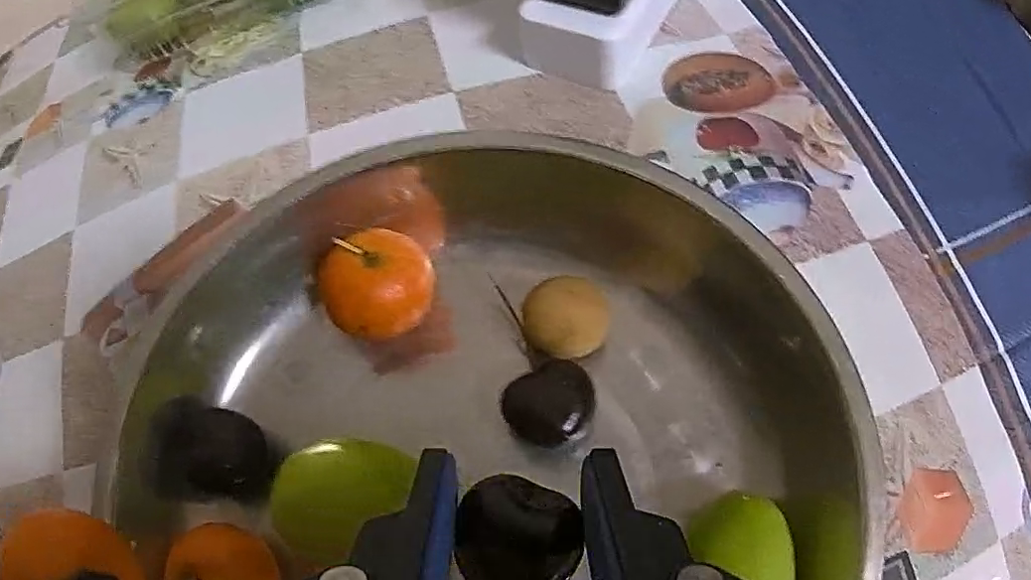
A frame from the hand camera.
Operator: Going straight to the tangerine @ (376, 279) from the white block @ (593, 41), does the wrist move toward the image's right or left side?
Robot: Left.
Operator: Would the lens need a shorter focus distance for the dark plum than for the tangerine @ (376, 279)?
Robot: Yes.
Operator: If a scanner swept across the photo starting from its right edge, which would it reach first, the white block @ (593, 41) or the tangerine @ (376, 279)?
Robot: The white block.
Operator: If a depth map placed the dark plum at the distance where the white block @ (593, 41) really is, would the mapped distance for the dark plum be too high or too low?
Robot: Too high.
